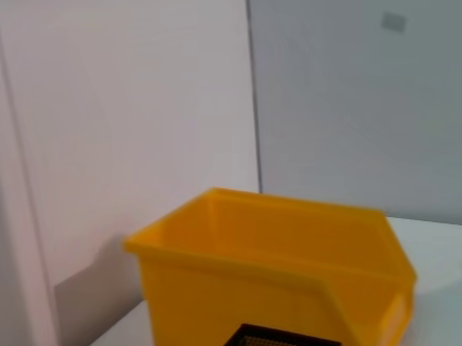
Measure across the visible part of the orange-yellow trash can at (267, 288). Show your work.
Real size ~ 23.8 cm
Edges: (142, 272), (412, 308)
Size in pixels = sqrt((412 - 142)**2 + (308 - 272)**2) = 272 px
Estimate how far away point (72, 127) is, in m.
0.568
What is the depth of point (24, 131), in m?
0.520
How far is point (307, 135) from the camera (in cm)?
87.6
